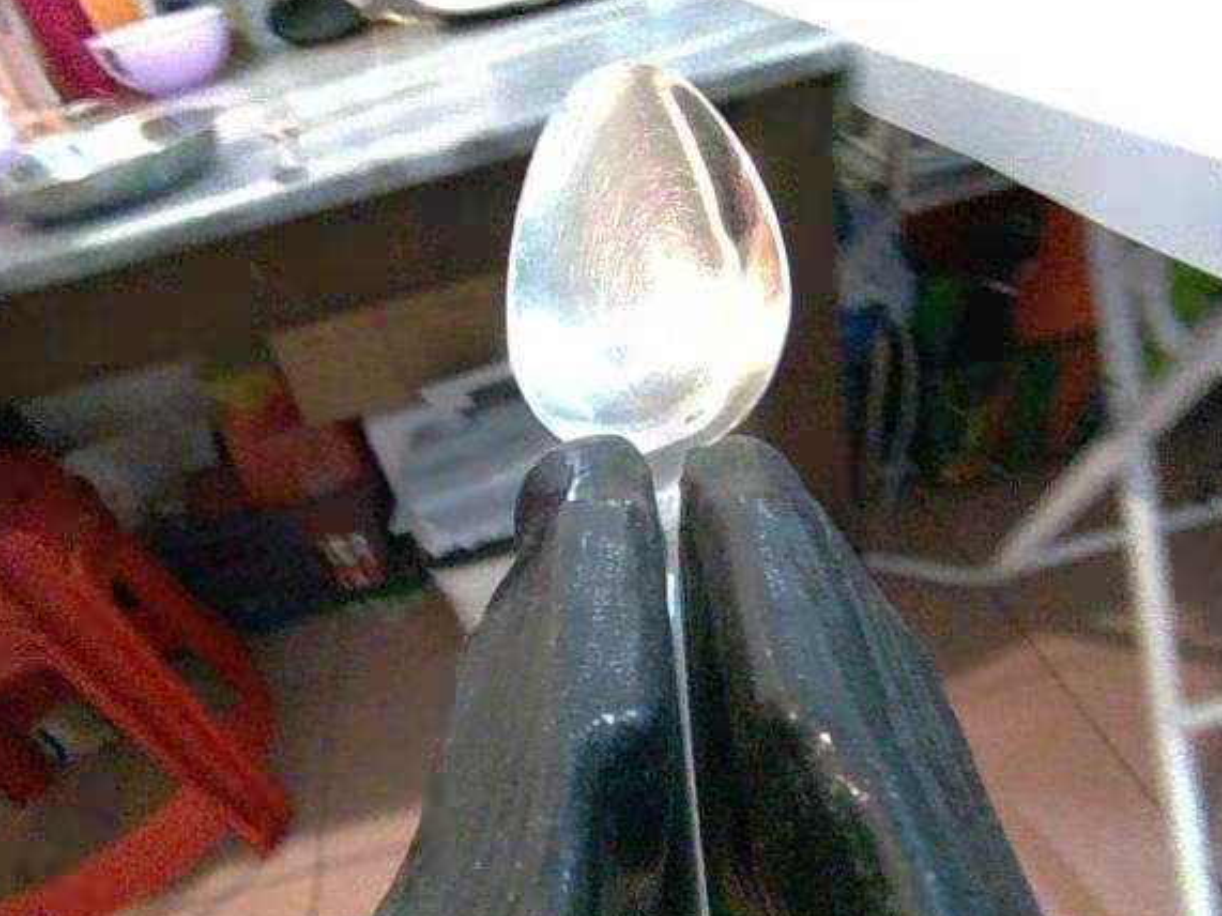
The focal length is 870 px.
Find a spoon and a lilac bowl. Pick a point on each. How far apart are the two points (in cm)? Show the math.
Spoon: at (647, 266), depth ≈ 12.2 cm
Lilac bowl: at (161, 56), depth ≈ 86.6 cm
Gap in the image plane ≈ 57.0 cm
Depth gap = 86.6 − 12.2 = 74.4 cm
Straight-line distance = √(gap in the image plane² + depth gap²) = √(57.0² + 74.4²) = 93.7 cm
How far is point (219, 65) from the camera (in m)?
0.934
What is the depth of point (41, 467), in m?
0.862
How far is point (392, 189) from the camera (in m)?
0.494
